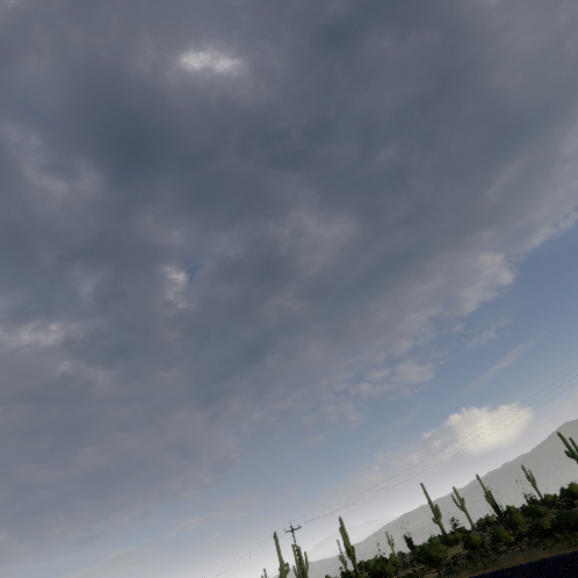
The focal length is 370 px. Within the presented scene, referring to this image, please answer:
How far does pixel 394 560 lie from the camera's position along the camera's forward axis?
171 feet

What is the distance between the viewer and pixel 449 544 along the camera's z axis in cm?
5245

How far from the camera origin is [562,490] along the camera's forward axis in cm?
5525

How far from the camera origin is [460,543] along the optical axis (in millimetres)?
53465

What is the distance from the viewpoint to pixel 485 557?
2728cm

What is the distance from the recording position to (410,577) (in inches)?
1267

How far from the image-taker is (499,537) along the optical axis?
110 ft

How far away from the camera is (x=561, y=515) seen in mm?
25045

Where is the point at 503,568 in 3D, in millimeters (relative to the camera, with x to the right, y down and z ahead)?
(13447, 17511, 23633)

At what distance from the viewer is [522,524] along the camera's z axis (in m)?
39.5
